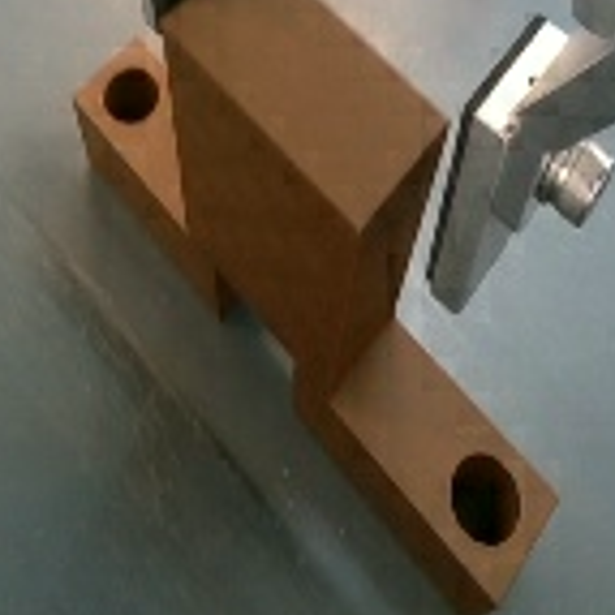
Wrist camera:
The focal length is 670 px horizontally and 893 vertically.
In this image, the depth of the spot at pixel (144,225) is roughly 24.0 centimetres.
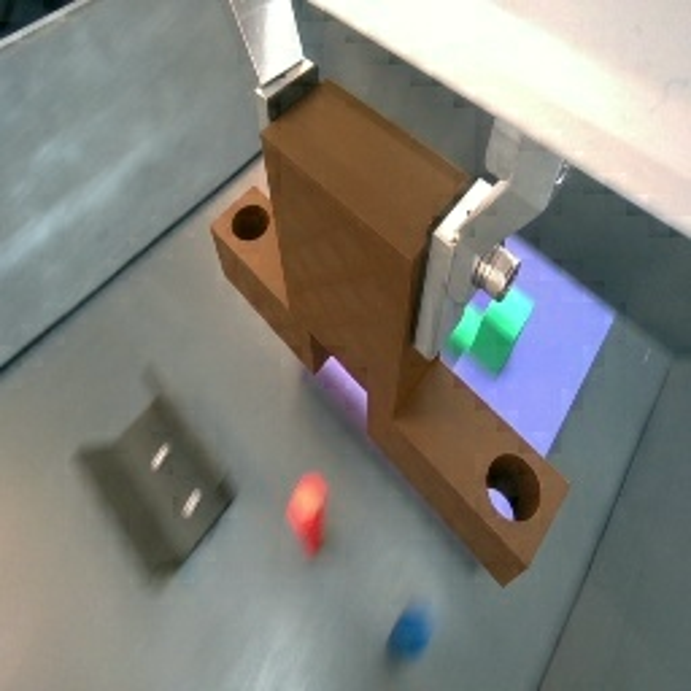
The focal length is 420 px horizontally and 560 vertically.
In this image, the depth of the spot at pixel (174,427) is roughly 42.2 centimetres.
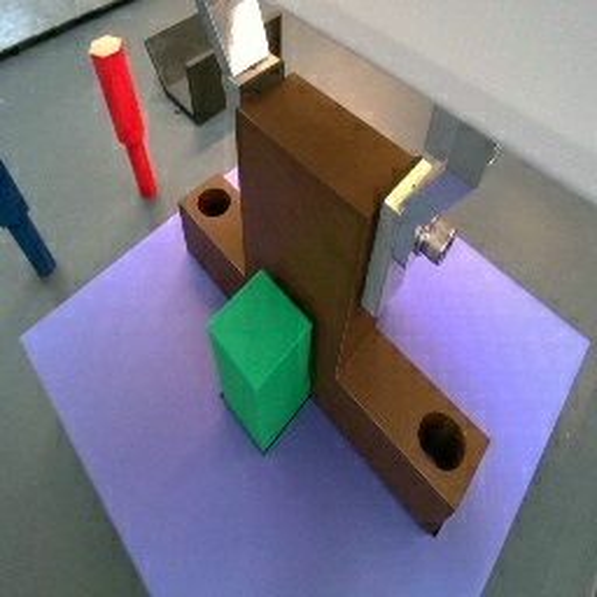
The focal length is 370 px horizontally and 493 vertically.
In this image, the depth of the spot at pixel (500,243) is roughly 31.2 centimetres.
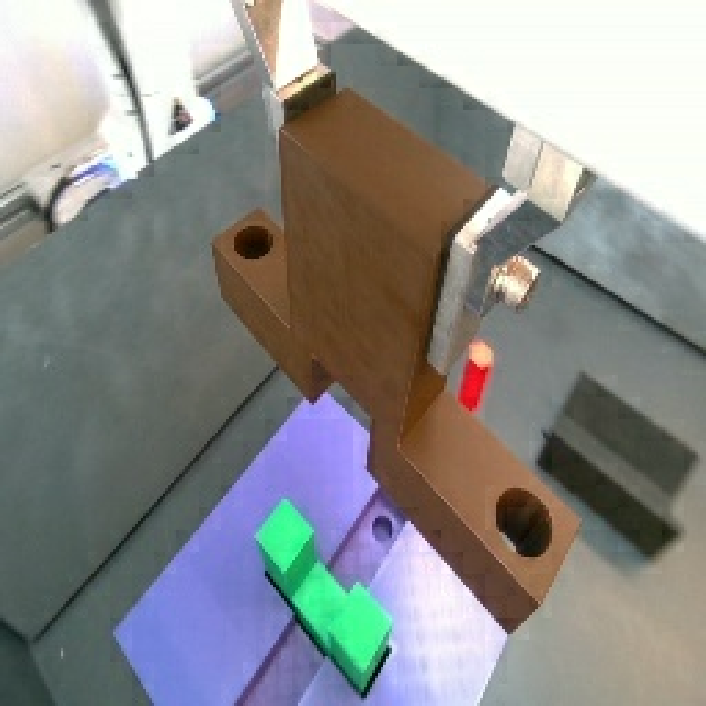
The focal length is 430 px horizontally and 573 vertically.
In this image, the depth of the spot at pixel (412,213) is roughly 11.9 centimetres.
